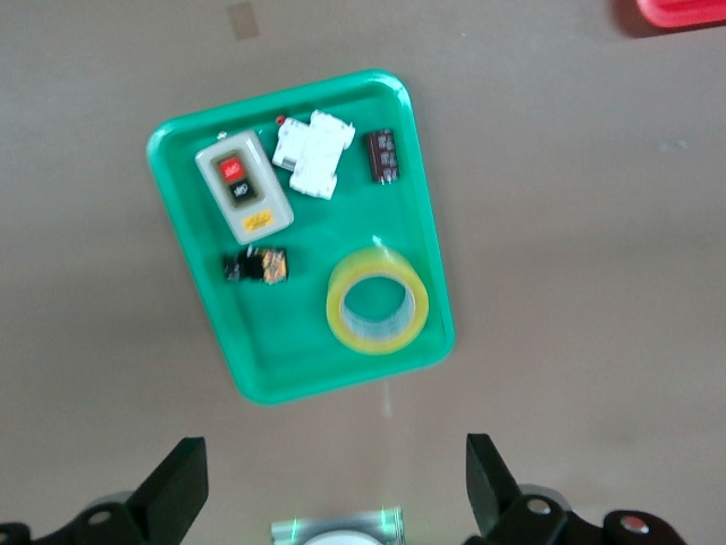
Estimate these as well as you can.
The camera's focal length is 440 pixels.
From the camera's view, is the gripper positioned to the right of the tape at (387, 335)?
No
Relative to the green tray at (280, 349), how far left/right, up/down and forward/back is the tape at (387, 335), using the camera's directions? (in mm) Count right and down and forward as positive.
(128, -22, -36)
